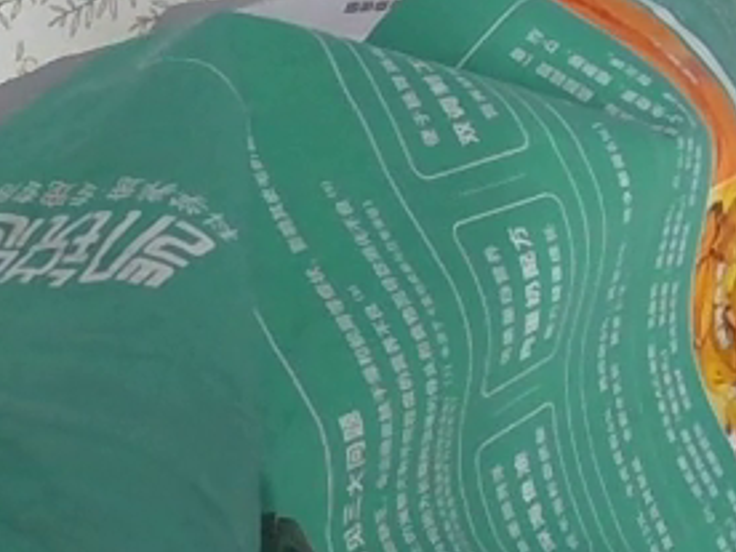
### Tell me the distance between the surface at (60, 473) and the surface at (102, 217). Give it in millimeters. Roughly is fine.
39mm.

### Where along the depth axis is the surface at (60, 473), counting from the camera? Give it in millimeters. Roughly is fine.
104mm.

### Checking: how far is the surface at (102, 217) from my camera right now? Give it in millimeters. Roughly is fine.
133mm.

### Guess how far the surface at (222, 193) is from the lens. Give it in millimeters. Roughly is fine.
141mm.

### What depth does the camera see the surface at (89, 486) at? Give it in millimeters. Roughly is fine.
102mm.

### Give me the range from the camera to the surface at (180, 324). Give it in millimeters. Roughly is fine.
120mm.

